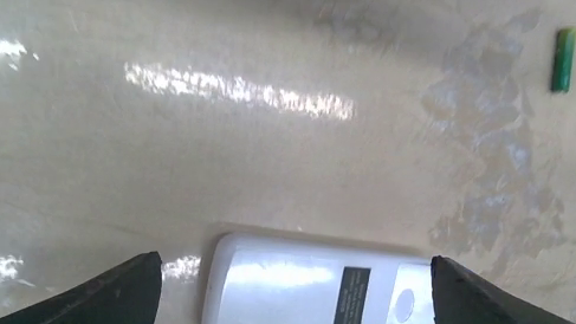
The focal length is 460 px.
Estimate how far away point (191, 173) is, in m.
0.22
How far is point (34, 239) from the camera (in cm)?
19.0
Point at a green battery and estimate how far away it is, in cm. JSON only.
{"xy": [565, 36], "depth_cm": 31.0}
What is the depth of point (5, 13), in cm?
17.7
